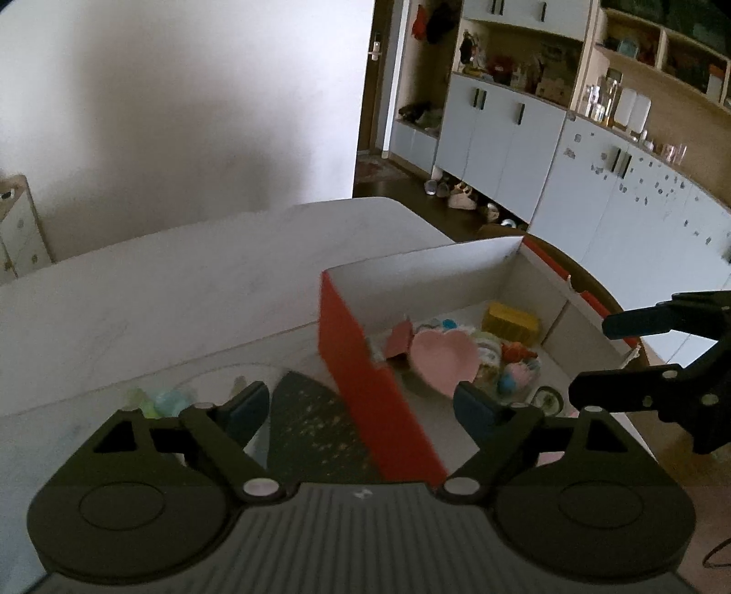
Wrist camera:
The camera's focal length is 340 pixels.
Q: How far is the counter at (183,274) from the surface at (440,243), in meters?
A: 0.412
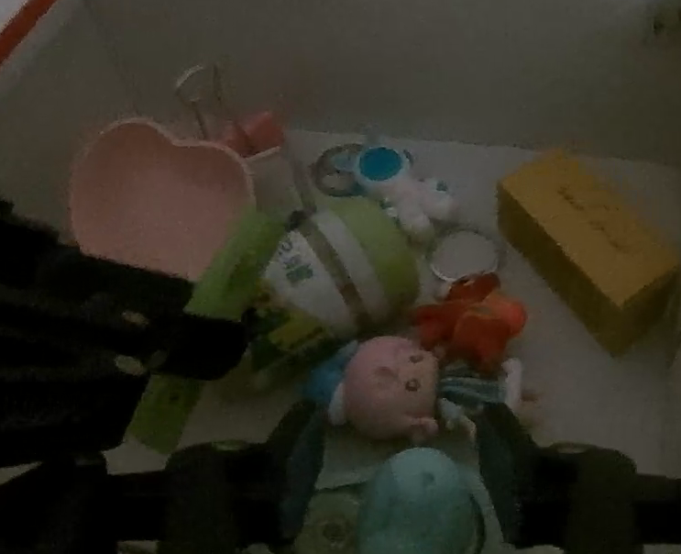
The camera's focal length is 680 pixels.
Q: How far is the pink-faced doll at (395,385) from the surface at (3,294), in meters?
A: 0.118
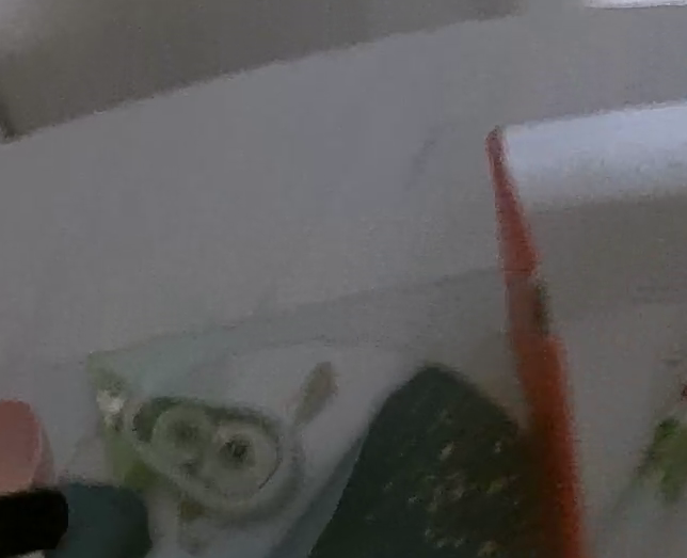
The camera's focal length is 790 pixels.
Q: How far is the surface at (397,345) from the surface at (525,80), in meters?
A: 0.243
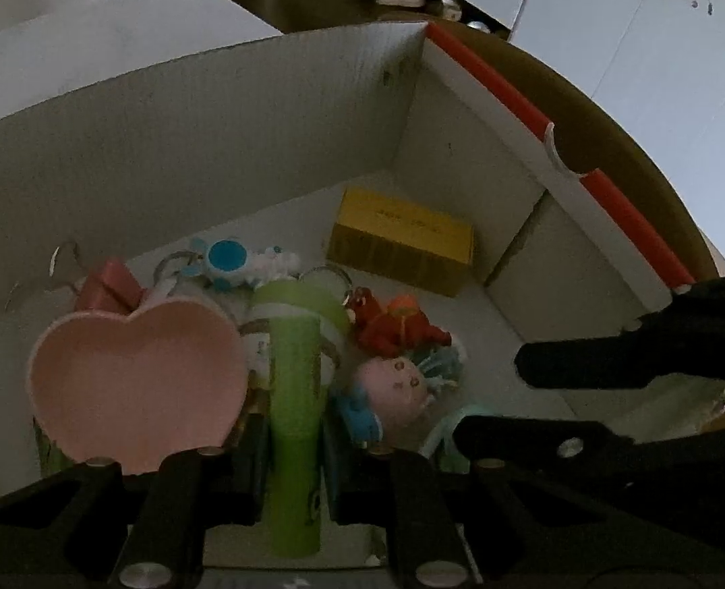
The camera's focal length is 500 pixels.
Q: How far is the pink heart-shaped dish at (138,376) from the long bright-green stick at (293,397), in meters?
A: 0.060
